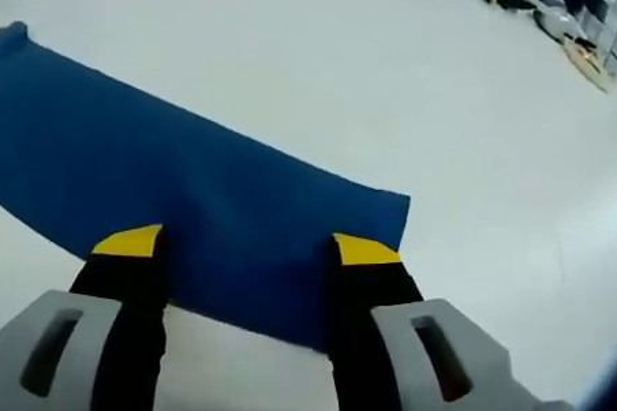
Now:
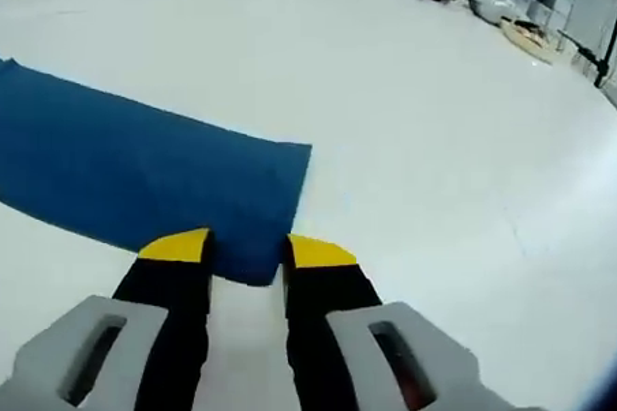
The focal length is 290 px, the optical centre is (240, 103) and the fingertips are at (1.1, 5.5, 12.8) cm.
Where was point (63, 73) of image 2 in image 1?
[99, 63]
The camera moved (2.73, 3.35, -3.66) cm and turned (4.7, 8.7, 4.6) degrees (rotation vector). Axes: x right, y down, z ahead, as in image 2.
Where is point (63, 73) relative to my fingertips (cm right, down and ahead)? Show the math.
Same point in image 1: (99, 63)
Lens distortion: too large to triangulate
Depth by eye: about 23.1 cm
Right of the camera: about -16.4 cm
Down from the camera: about -2.8 cm
From the fingertips = (right, down, depth) - fingertips = (-16.4, -2.8, 23.1) - (1.1, 5.5, 12.8) = (-17.5, -8.3, 10.3) cm
Is that point where the fingertips would close? no
